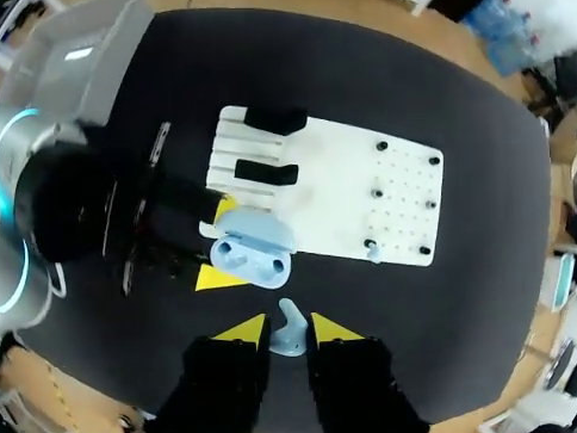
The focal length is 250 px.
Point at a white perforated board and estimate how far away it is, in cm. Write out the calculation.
Location: (333, 212)
Edge pixels: (315, 253), (335, 123)
Size in pixels = √((335 - 315)² + (253 - 123)²) = 132 px
True size ≈ 15.6 cm
Distance = focal length × true size / size in pixels = 250 × 15.6 / 132 = 29.5 cm
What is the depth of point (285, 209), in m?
0.28
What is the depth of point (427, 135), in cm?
29.9
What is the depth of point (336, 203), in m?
0.29
